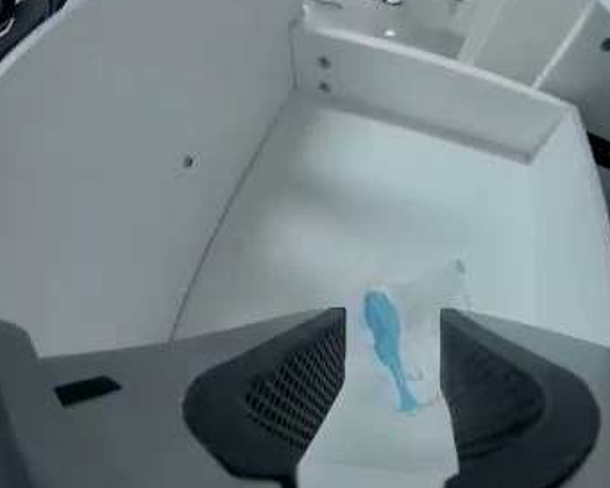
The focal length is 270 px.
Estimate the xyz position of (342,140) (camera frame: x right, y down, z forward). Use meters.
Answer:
(0.034, -0.103, 0.255)

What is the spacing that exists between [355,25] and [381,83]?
136.3 cm

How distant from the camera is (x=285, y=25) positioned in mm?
207

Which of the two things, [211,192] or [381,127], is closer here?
[211,192]

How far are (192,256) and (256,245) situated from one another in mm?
52

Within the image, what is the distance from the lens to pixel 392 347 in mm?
193

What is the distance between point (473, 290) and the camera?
7.83 inches

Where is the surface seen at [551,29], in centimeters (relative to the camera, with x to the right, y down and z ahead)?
(64.6, -57.4, 37.2)

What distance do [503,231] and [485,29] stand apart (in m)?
0.80

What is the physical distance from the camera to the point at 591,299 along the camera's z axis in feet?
0.40

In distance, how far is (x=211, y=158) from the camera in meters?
0.20

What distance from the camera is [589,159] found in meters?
0.14

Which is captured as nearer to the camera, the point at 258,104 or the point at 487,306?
the point at 487,306

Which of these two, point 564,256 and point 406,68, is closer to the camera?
point 564,256

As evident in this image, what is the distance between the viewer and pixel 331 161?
0.25 metres

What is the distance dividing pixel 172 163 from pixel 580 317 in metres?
0.30

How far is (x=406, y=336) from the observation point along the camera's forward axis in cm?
19.6

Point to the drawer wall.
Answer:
[104,170]
